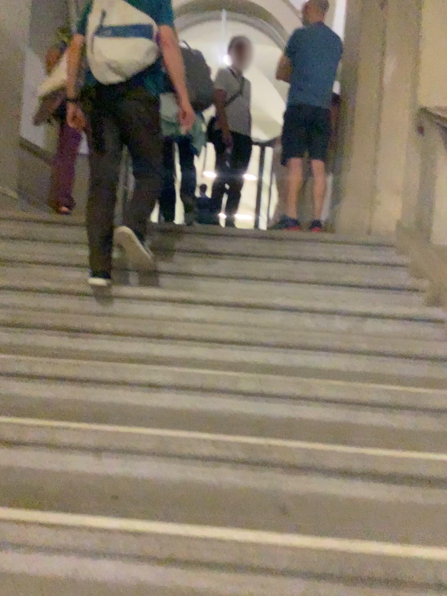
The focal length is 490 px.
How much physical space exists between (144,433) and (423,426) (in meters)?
1.06

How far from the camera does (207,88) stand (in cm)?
366

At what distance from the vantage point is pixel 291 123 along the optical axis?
3568 millimetres

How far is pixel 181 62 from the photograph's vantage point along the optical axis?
142 inches

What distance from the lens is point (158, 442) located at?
1695mm

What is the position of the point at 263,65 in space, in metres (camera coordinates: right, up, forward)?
(0.38, 2.14, 4.66)

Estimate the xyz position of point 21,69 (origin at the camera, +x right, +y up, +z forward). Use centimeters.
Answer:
(-177, 195, 432)

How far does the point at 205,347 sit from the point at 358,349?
0.74 m

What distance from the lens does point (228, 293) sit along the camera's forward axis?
2.78 meters

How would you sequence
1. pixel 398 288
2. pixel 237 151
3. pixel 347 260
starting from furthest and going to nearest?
pixel 237 151, pixel 347 260, pixel 398 288

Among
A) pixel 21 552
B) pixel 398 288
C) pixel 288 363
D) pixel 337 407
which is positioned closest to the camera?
pixel 21 552

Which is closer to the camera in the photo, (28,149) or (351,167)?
(351,167)

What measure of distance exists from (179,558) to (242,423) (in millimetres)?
668

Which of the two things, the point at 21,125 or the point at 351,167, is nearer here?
the point at 351,167

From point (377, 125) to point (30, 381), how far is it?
2956 millimetres

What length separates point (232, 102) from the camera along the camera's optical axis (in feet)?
13.8

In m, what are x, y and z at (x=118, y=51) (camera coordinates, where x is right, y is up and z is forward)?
(-0.50, 1.16, 2.37)

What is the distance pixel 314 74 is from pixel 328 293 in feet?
5.53

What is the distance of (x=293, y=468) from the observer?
1.54 metres

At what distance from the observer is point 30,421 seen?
1.75 metres

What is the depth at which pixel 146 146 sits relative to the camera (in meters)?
2.46

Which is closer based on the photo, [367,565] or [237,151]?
[367,565]

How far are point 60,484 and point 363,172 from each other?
3123mm
